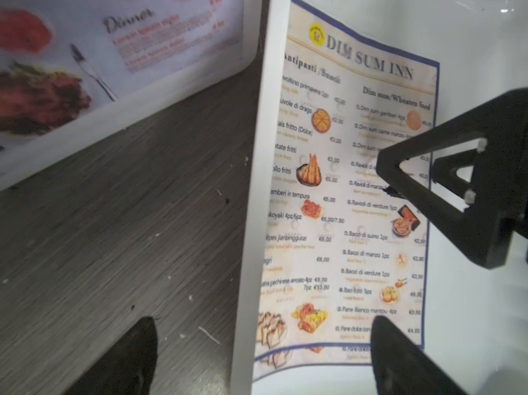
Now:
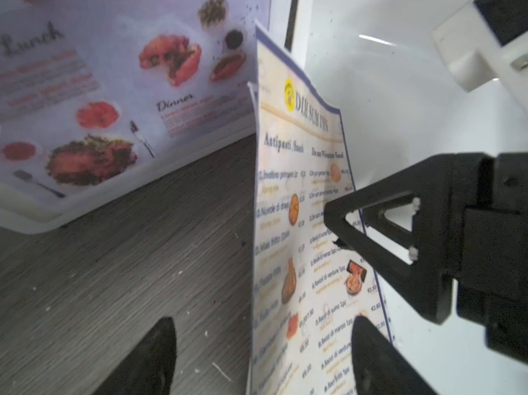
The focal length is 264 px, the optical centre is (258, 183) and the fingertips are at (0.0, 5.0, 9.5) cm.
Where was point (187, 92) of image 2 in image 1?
[144, 6]
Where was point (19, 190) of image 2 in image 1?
out of view
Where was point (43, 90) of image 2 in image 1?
out of view
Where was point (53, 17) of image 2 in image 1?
out of view
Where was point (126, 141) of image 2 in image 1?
[71, 74]
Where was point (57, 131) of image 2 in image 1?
out of view
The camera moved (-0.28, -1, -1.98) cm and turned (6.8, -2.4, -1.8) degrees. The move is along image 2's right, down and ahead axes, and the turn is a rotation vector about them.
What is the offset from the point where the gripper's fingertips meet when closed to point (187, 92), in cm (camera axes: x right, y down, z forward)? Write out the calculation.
In image 1: (144, 6)
Lens distortion: small
Corrected for the turn = (144, 6) rotated by (-6.8, 2.4, 1.8) degrees = (169, 48)
Shift in y = 48 - 92 = -44 px
Pixels from centre = 48 - 183 = -135 px
Depth = (focal length * move down - pixels from centre * move ahead) / shift = (264 * (-1) - (-135) * (-1.98)) / (-44) = (-264 - 267.3) / (-44) = -531.3 / (-44) = 12.1 cm
Right of the camera: about -3.2 cm
Down from the camera: about -3.9 cm
From the fingertips = (right, down, depth) - fingertips = (-3.2, -3.9, 12.1) - (0.0, 5.0, 9.5) = (-3.2, -8.9, 2.6) cm
Would the fingertips close on that exact spot? no
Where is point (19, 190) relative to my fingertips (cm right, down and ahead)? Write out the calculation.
In image 1: out of view, so can't triangulate
Depth by eye: about 11.5 cm
Right of the camera = (x - centre x) * depth / focal length = (19 - 258) * 11.5 / 264 = -10.4 cm
Down from the camera = (y - centre y) * depth / focal length = (190 - 183) * 11.5 / 264 = 0.3 cm
From the fingertips = (right, down, depth) - fingertips = (-10.4, 0.3, 11.5) - (0.0, 5.0, 9.5) = (-10.4, -4.7, 2.0) cm
Would the fingertips close on that exact spot? no
